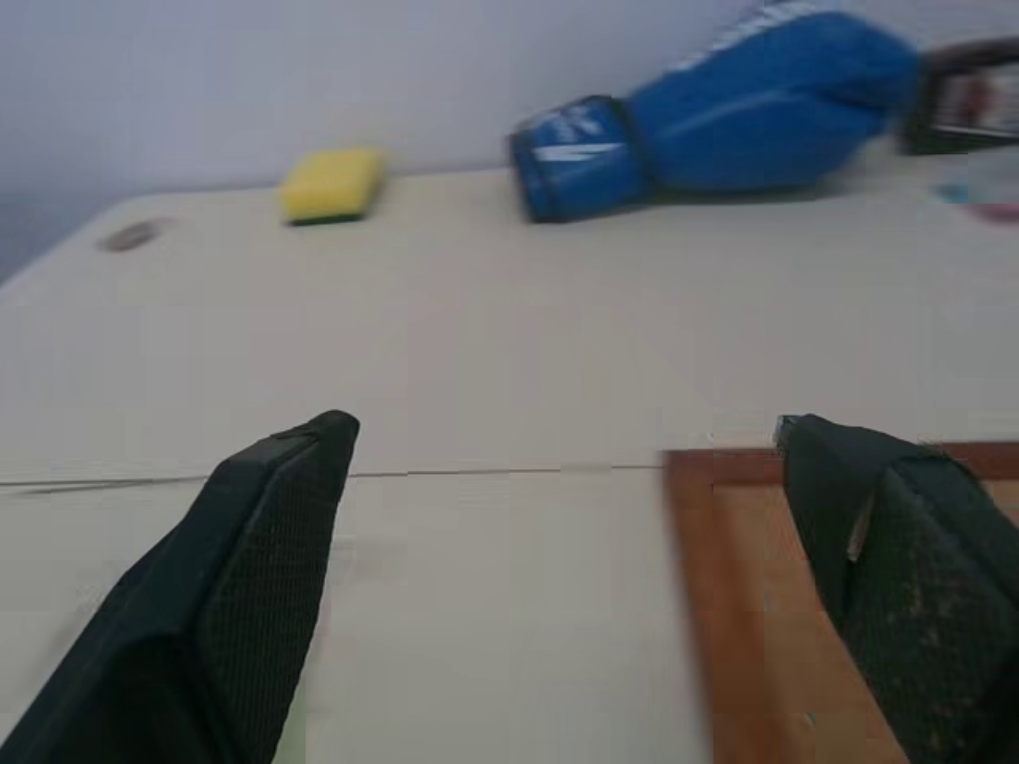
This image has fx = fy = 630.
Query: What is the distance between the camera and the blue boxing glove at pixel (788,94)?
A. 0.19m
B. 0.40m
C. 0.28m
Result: B.
